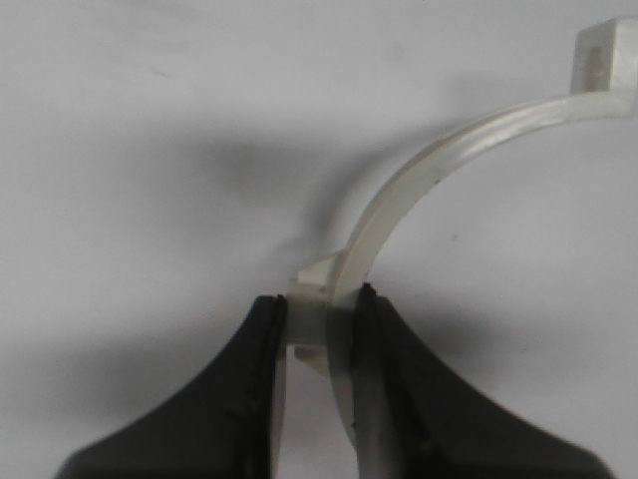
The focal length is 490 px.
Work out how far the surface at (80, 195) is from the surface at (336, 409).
11.4 cm
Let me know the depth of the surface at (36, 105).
15.3 cm
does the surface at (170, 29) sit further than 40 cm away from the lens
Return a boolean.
false
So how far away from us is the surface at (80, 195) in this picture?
15.7 cm
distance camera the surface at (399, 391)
7.9 cm
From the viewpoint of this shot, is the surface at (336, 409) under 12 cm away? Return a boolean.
false
